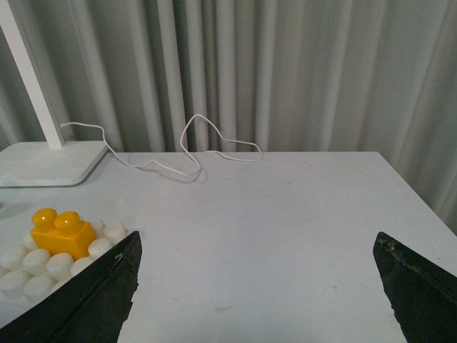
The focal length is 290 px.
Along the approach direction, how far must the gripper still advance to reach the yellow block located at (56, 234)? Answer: 16.1 cm
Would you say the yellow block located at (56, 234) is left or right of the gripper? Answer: left
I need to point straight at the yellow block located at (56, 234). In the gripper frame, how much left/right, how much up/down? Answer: left: 19.9 cm; down: 14.3 cm
